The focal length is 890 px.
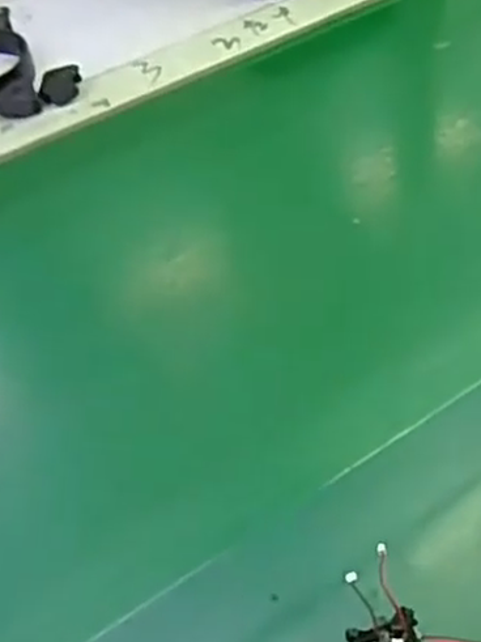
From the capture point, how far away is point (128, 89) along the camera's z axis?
777 millimetres

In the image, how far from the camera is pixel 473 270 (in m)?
1.121

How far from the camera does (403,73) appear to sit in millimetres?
963

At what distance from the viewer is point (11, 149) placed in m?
0.759

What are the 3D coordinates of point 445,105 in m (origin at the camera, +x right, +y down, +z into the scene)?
(0.231, -0.242, 0.994)

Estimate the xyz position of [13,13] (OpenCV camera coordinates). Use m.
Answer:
(-0.208, -0.285, 0.868)

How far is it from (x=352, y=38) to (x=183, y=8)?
0.572 feet

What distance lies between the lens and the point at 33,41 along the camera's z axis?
835 millimetres

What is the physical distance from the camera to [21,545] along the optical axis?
0.558m

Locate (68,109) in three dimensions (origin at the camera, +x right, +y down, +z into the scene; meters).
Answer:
(-0.140, -0.174, 0.761)

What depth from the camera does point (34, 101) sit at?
0.761 metres

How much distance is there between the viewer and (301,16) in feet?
2.769

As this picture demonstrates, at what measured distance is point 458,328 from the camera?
3.734ft
